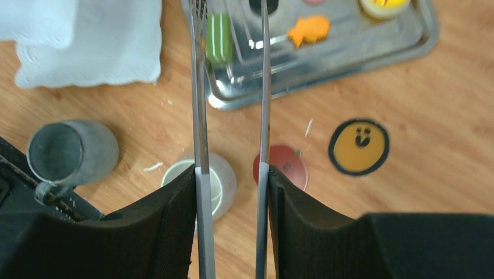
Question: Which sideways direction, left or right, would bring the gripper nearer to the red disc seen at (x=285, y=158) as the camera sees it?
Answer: Right.

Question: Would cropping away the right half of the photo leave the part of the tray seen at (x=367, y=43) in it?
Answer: No.

